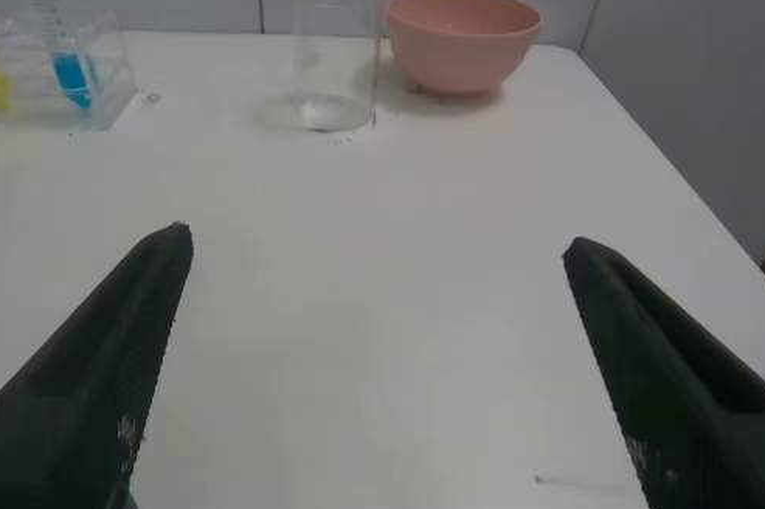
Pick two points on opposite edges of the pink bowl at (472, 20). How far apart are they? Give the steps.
Real size ≈ 12.6 cm
Opposite edges: (391, 41), (533, 41)
Size in pixels = 533 - 391 = 142 px
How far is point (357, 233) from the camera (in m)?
0.342
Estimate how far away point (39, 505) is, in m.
0.063
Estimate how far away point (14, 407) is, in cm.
7.2
